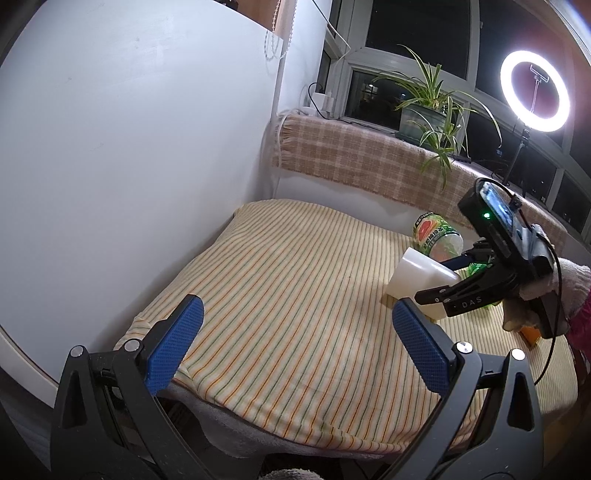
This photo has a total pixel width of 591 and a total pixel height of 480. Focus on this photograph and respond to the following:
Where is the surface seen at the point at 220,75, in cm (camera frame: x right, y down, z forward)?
(-12.2, -25.5, 28.9)

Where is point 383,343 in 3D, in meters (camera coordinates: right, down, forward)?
(0.105, 0.132, 0.237)

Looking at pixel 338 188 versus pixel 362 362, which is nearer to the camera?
pixel 362 362

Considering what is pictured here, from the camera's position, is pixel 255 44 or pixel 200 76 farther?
pixel 255 44

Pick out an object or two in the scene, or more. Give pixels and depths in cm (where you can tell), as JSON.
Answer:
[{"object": "cup", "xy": [413, 280], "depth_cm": 27.1}, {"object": "ring light", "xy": [535, 92]}, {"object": "plant", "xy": [429, 103], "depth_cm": 45.9}, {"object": "plaid-covered ledge", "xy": [369, 158], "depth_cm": 47.4}, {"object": "white wall", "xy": [129, 147], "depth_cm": 19.8}]

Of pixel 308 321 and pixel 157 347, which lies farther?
pixel 308 321

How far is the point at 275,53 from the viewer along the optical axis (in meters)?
0.40

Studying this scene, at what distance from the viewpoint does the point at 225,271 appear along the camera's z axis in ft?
0.95

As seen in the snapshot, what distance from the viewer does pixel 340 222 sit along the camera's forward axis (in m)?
0.48

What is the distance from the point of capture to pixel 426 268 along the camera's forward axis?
267 millimetres

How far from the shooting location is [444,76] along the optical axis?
794 mm

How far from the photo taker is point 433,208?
1.539 feet

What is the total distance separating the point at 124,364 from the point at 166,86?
29.8cm

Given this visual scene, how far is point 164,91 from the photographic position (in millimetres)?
209

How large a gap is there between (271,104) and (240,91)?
0.14 m

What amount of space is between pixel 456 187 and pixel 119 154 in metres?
0.62

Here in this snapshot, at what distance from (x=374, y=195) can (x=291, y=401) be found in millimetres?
464

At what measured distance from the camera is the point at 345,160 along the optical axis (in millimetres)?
496
